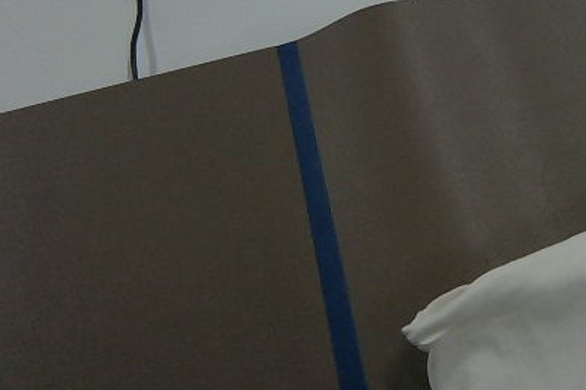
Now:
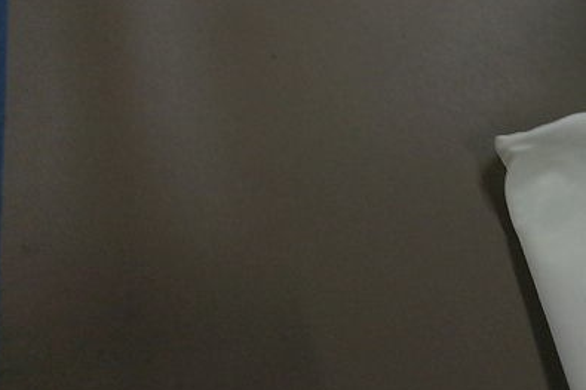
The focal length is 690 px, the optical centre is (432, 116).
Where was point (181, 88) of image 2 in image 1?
[517, 233]
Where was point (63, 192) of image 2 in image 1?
[424, 370]
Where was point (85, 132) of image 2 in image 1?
[430, 296]
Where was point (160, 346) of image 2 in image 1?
out of view
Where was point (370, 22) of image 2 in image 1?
out of view
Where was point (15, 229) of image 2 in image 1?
out of view
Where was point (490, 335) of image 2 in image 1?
out of view
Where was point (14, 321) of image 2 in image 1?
out of view
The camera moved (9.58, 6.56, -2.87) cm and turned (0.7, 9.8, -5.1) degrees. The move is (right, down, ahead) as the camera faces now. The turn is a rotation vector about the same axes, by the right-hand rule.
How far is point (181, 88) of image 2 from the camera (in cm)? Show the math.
In image 1: (517, 233)
Lens distortion: small
With the camera's turn undone = (517, 233) rotated by (-0.7, -9.8, 5.1) degrees = (388, 243)
Shift in x = 388 − 181 = 207 px
Pixels from centre = 388 − 432 = -44 px
Depth = (focal length × move right − pixels from centre × move ahead) ÷ shift = (690 × 9.58 − (-44) × (-2.87)) ÷ 207 = (6610.2 − 126.28) ÷ 207 = 6483.92 ÷ 207 = 31.3 cm
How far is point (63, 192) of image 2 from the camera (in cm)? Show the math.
In image 1: (424, 370)
Lens distortion: small
With the camera's turn undone = (424, 370) rotated by (-0.7, -9.8, 5.1) degrees = (281, 378)
Shift in x = 281 − 63 = 218 px
Pixels from centre = 281 − 432 = -151 px
Depth = (focal length × move right − pixels from centre × move ahead) ÷ shift = (690 × 9.58 − (-151) × (-2.87)) ÷ 218 = (6610.2 − 433.37) ÷ 218 = 6176.83 ÷ 218 = 28.3 cm
